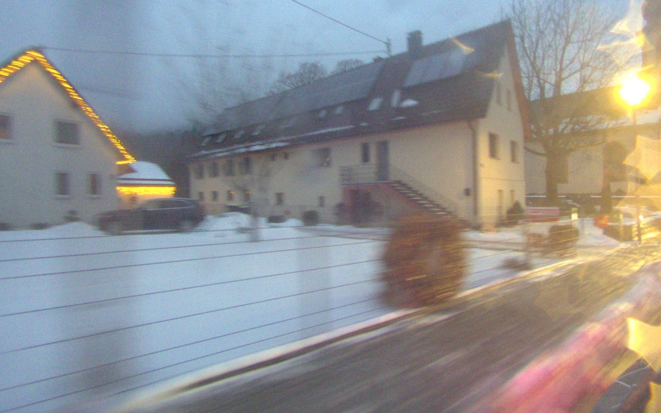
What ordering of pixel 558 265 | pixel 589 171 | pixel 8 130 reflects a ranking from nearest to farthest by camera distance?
1. pixel 558 265
2. pixel 8 130
3. pixel 589 171

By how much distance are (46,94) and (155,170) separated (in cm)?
1172

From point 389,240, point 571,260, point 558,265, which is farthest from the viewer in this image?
point 571,260

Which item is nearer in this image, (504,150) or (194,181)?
(504,150)

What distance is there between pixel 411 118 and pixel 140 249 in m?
13.7

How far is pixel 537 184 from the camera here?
47717 mm

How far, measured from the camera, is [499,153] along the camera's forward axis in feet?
61.6

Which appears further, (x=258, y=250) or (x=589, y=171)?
(x=589, y=171)

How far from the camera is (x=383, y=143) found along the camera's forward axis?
73.3 feet

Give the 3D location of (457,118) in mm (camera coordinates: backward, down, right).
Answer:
(-16396, -3759, 5612)

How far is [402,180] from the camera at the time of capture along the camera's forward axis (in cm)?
1897

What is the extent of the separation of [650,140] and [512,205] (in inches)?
1288

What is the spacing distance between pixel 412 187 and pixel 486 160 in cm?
362

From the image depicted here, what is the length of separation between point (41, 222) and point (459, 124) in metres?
19.8

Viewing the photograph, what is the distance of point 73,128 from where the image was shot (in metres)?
20.0

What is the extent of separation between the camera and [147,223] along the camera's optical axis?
650 inches

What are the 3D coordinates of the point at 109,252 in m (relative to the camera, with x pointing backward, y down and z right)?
(-8.12, 0.97, -4.83)

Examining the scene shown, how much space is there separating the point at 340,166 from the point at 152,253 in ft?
48.2

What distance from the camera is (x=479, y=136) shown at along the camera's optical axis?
54.2 feet

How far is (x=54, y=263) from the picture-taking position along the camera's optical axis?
6950mm

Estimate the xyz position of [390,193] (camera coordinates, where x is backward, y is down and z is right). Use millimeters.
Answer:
(-19569, -655, 3187)

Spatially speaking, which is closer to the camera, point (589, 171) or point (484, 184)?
point (484, 184)

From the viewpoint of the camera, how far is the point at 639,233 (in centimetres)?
1195
